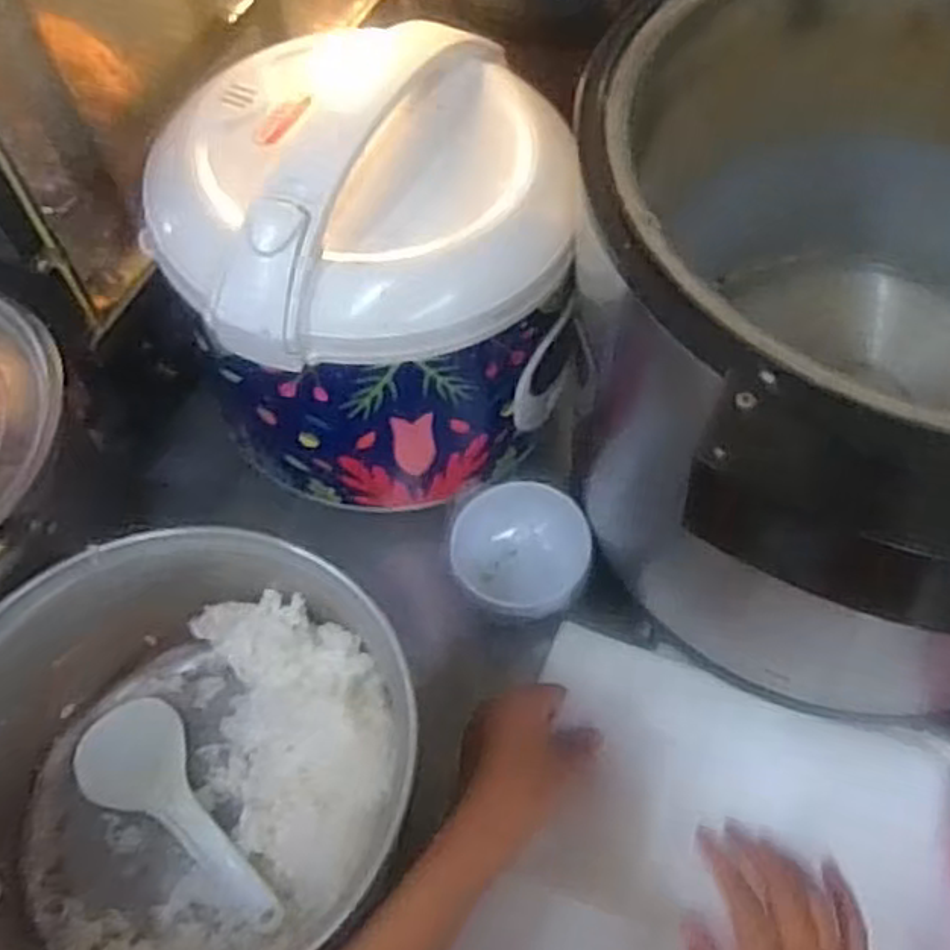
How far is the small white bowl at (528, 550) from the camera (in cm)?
64.6
